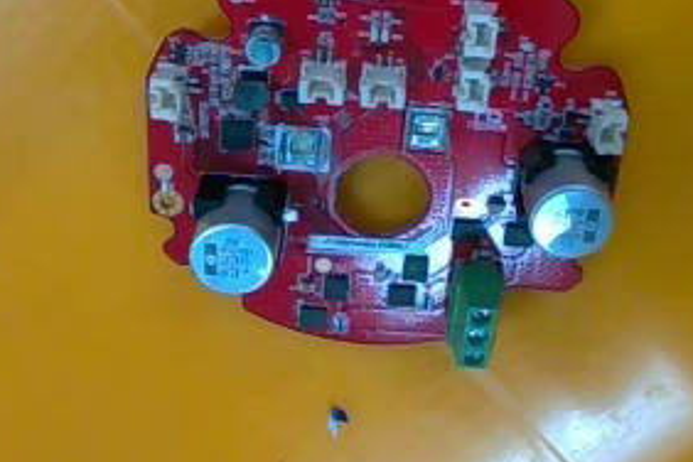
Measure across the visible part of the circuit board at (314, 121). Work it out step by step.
Physical size: about 8.7 cm
Edge pixels: (147, 89), (615, 181)
Apparent size = sqrt((615 - 147)^2 + (181 - 89)^2) = 477 px
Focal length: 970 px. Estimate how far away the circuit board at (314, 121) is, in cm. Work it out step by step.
Depth = focal length * physical size / apparent size = 970 * 8.7 / 477 = 17.7 cm
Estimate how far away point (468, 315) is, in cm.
18.7
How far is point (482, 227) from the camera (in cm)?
19.3
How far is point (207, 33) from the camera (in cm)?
18.8
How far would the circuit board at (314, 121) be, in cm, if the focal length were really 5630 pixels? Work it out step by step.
Depth = focal length * physical size / apparent size = 5630 * 8.7 / 477 = 102.7 cm
